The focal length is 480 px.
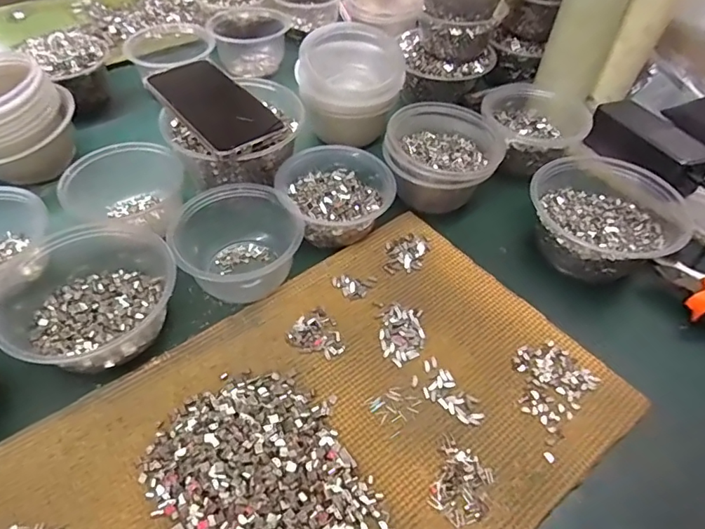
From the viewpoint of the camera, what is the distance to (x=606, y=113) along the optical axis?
0.57 m

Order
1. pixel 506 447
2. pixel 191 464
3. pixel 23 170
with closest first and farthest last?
pixel 191 464, pixel 506 447, pixel 23 170

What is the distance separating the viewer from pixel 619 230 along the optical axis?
0.48m

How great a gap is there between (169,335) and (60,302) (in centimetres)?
9.5

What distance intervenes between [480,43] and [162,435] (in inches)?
22.07

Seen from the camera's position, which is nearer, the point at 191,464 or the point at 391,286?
the point at 191,464

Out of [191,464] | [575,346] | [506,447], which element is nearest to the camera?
[191,464]

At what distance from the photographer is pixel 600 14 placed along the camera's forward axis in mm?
526

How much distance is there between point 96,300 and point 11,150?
23.1 cm

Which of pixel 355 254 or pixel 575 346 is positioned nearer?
pixel 575 346

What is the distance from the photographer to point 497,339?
0.41 m

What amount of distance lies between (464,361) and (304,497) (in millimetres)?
165

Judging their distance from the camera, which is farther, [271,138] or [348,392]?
[271,138]

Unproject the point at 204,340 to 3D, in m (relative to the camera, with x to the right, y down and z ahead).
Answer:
(-0.124, 0.064, 0.400)

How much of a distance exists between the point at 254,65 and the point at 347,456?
57.4cm

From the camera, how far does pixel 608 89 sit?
2.002 ft

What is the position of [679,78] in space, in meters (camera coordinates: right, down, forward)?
(0.424, -0.241, 0.650)

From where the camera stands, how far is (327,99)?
54.0 cm

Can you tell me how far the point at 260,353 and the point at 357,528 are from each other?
15.1cm

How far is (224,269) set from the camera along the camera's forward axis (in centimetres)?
45.8

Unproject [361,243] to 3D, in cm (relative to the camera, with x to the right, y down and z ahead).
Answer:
(0.9, -2.0, 48.3)

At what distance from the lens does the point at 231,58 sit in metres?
0.70

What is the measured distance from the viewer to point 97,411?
355 millimetres
